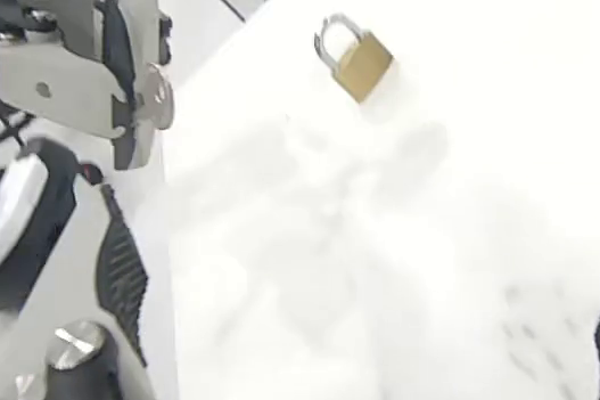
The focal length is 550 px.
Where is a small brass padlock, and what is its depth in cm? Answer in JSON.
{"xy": [363, 63], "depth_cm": 40.2}
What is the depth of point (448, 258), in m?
0.275
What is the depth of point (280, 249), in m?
0.367
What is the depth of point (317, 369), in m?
0.289
